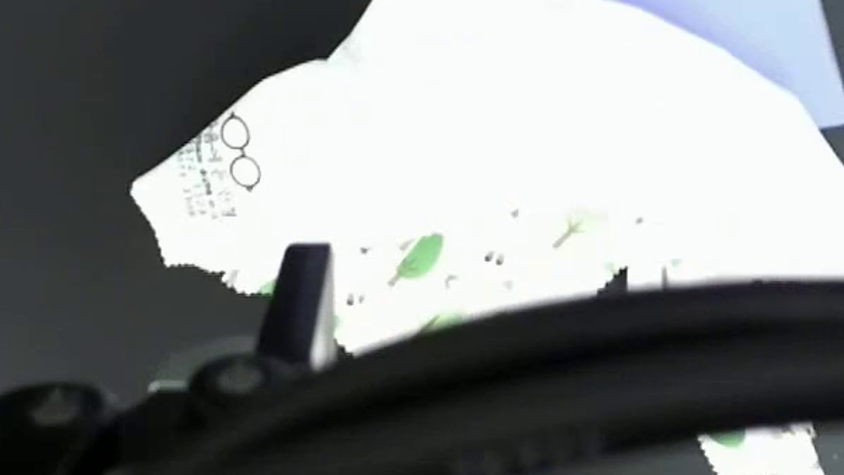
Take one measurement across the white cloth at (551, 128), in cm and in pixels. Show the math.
True size ≈ 20.3 cm
Edges: (132, 189), (789, 94)
Size in pixels = √((789 - 132)² + (189 - 94)²) = 664 px
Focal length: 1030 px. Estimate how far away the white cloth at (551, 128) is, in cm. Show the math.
Depth = focal length × true size / size in pixels = 1030 × 20.3 / 664 = 31.5 cm
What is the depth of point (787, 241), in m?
0.302
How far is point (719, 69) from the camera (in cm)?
29.6
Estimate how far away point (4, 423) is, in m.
0.104
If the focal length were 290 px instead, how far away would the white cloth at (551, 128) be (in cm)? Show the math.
Depth = focal length × true size / size in pixels = 290 × 20.3 / 664 = 8.9 cm
